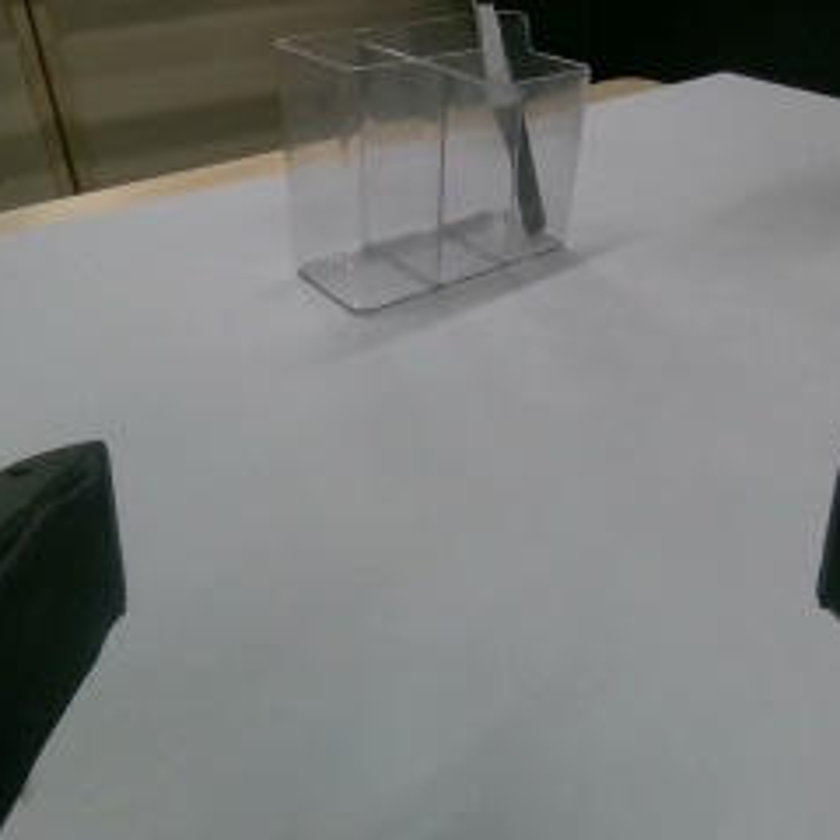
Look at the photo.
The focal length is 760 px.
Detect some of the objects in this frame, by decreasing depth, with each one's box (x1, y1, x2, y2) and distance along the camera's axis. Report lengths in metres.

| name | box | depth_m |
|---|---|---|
| gray pen | [472, 0, 546, 234] | 0.313 |
| clear plastic organizer | [276, 14, 588, 312] | 0.301 |

